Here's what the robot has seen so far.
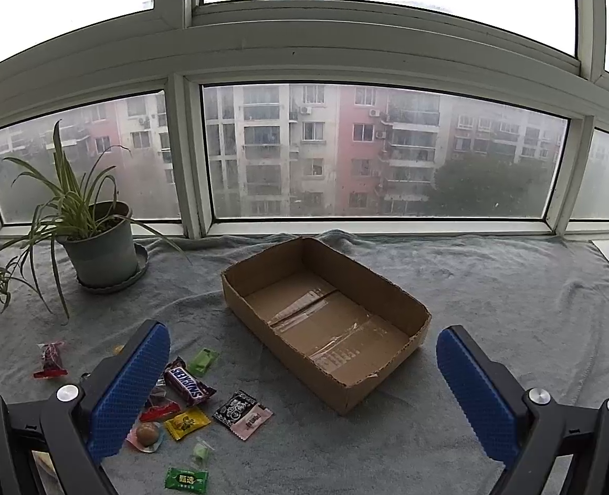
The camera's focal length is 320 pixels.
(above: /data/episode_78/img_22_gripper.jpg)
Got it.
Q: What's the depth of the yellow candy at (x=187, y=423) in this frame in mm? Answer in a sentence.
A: It's about 302 mm away.
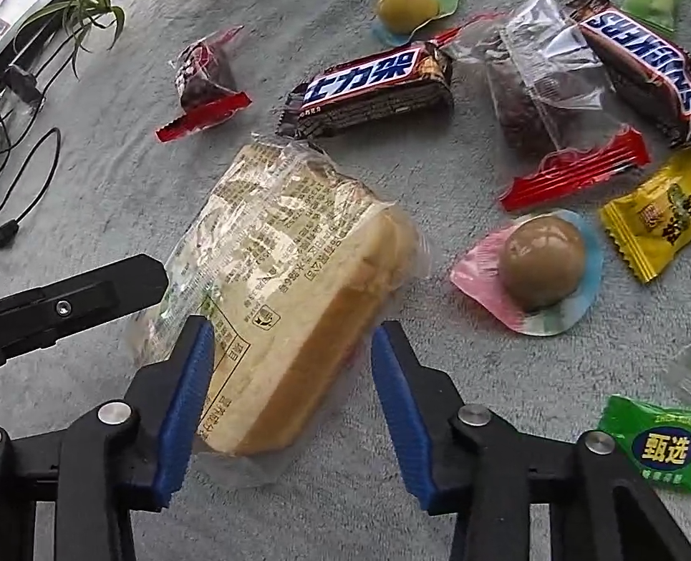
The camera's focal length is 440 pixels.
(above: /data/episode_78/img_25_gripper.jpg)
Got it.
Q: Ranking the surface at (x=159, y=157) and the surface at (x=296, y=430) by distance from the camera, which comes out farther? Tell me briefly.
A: The surface at (x=159, y=157).
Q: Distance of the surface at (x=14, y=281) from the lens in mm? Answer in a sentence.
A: I'd say 314 mm.
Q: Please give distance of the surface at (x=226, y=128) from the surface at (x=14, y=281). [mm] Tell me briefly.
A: Best guess: 264 mm.
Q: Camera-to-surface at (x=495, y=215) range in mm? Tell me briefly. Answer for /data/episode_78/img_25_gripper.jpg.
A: 143 mm, roughly.
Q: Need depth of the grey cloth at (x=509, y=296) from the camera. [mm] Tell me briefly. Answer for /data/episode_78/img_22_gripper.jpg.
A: Looks like 485 mm.
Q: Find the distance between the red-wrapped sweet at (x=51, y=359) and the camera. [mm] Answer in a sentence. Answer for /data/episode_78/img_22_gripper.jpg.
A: It's 319 mm away.
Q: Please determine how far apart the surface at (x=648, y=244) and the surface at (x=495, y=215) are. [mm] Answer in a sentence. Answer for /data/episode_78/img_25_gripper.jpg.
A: They're about 54 mm apart.
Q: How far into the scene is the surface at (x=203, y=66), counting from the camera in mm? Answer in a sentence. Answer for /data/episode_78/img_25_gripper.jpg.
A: It's roughly 199 mm from the lens.
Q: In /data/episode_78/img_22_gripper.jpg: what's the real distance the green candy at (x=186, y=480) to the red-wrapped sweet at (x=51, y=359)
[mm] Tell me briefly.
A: approx 249 mm
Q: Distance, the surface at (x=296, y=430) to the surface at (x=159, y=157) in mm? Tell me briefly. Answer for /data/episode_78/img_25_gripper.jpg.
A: About 187 mm, straight-line.
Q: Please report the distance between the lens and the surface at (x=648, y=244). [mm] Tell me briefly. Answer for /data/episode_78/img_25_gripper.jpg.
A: Close to 111 mm.
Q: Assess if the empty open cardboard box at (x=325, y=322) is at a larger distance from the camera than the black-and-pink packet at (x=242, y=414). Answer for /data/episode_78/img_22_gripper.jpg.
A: Yes
